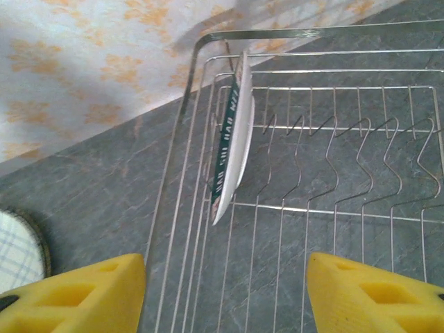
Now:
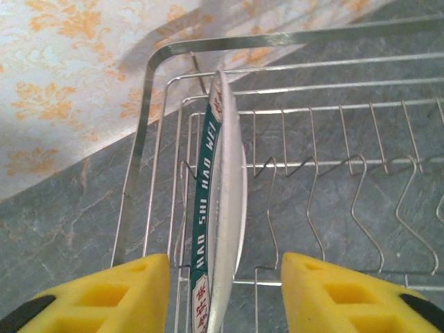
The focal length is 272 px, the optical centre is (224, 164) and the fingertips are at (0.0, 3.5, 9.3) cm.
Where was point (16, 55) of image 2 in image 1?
[111, 35]
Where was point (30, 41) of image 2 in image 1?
[121, 26]
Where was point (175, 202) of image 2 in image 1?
[204, 151]
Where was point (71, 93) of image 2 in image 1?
[139, 64]
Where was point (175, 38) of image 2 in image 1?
[215, 29]
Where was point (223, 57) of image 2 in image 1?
[249, 45]
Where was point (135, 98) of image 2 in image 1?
[181, 71]
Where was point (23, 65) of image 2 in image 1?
[114, 42]
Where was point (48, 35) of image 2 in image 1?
[133, 22]
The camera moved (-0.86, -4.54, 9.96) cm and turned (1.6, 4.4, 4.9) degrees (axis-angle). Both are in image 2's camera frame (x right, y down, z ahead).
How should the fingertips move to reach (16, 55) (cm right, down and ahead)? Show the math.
In image 1: (111, 35)
Lens distortion: small
Without the rotation = (111, 35) rotated by (-1.6, -4.4, -4.9) degrees = (77, 51)
Disparity in x = 77 − 16 = 61 px
Pixels from centre = 77 − 224 = -147 px
Depth = (focal length × move right − pixels from centre × move ahead) ÷ disparity = (272 × (-0.86) − (-147) × 9.96) ÷ 61 = (-233.92 − (-1464.12)) ÷ 61 = 1230.2 ÷ 61 = 20.2 cm
Right of the camera ≈ -15.7 cm
Down from the camera ≈ -8.1 cm
Offset = (right, down, depth) − fingertips = (-15.7, -8.1, 20.2) − (0.0, 3.5, 9.3) = (-15.7, -11.6, 10.9) cm
Would closing now pinch that exact spot? no
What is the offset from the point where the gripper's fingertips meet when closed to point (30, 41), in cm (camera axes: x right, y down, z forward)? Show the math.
In image 1: (121, 26)
Lens distortion: small
Without the rotation = (121, 26) rotated by (-1.6, -4.4, -4.9) degrees = (86, 41)
Disparity in x = 86 − 30 = 56 px
Pixels from centre = 86 − 224 = -138 px
Depth = (focal length × move right − pixels from centre × move ahead) ÷ disparity = (272 × (-0.86) − (-138) × 9.96) ÷ 56 = (-233.92 − (-1374.48)) ÷ 56 = 1140.56 ÷ 56 = 20.4 cm
Right of the camera ≈ -14.8 cm
Down from the camera ≈ -9.3 cm
Offset = (right, down, depth) − fingertips = (-14.8, -9.3, 20.4) − (0.0, 3.5, 9.3) = (-14.8, -12.8, 11.1) cm
Would closing now pinch that exact spot? no
